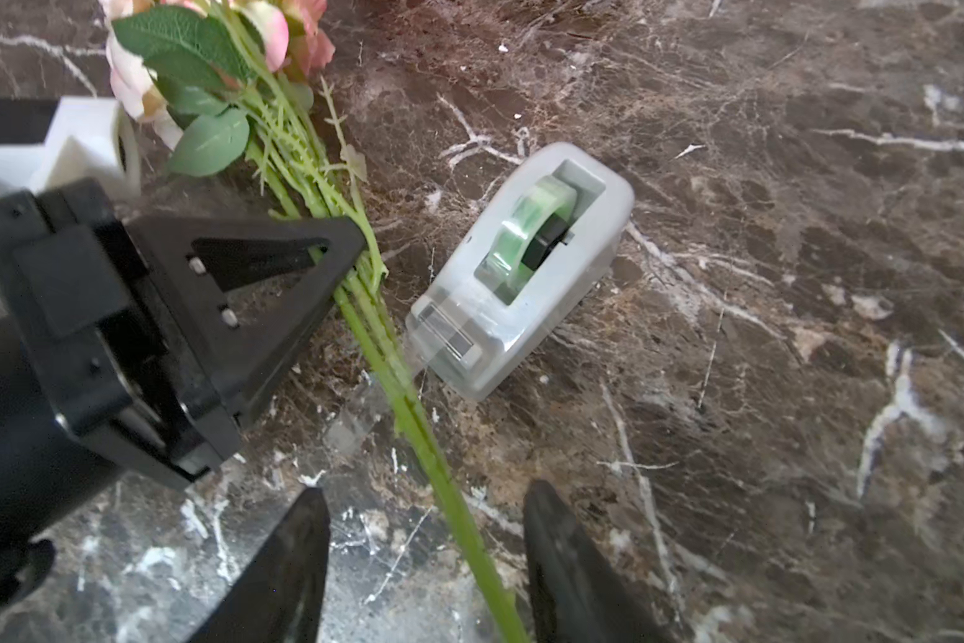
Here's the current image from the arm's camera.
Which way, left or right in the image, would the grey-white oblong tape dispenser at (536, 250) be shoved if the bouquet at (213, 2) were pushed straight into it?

right

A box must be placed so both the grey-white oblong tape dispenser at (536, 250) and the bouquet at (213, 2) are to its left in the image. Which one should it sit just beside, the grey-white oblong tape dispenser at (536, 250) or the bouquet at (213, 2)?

the grey-white oblong tape dispenser

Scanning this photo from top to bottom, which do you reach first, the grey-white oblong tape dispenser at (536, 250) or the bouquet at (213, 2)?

the bouquet

